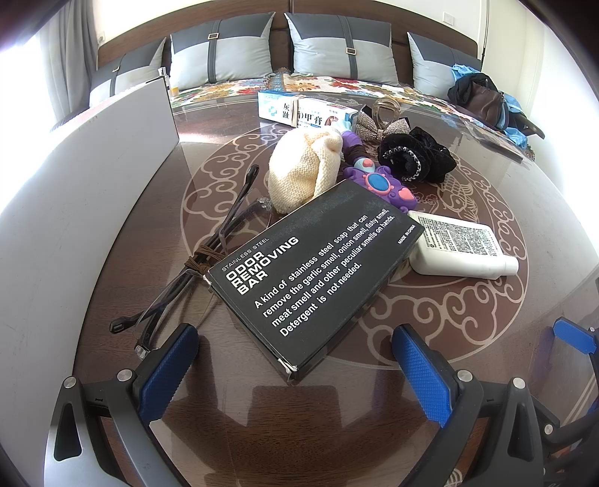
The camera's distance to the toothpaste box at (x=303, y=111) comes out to 0.24 metres.
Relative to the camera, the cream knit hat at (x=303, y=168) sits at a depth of 0.13 metres.
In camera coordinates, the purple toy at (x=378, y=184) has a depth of 0.16 metres.
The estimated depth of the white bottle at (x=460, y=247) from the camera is 0.13 metres.
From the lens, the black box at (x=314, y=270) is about 0.10 metres away.
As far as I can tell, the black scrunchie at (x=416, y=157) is 0.15 metres from the camera.
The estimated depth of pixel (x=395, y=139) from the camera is 0.16 metres.
